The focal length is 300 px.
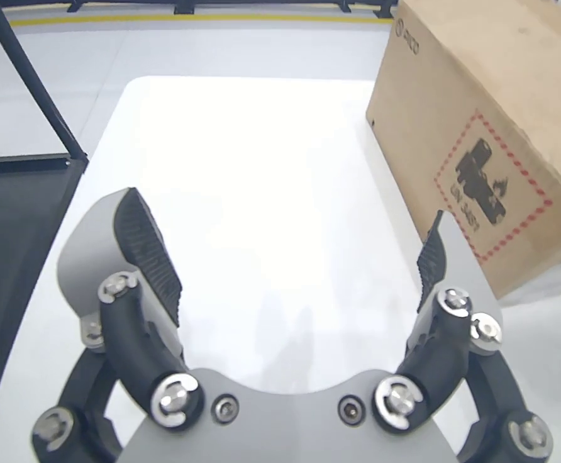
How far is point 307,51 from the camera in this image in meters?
1.671

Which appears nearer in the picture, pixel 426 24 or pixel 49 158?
pixel 426 24

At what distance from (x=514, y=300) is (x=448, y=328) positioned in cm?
25.2

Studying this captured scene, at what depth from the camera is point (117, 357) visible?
0.075 metres

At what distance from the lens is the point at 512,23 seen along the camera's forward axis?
0.740ft

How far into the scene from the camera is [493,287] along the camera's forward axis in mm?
233

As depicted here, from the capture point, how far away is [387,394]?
0.216 ft

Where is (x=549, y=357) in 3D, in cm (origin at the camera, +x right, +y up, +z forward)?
(24.3, -11.6, 26.3)

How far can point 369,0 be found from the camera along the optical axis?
6.483ft

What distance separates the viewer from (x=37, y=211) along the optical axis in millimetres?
565

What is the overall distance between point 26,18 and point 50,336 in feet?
8.212

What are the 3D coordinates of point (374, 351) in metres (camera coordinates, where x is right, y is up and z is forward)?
(0.080, -0.102, 0.265)

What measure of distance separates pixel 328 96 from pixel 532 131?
0.325m

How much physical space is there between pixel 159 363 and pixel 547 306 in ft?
1.203

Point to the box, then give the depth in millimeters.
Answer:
(515, 117), 188 millimeters

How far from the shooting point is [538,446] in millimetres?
68

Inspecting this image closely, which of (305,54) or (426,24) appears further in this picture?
(305,54)

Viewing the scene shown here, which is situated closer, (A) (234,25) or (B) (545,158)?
(B) (545,158)
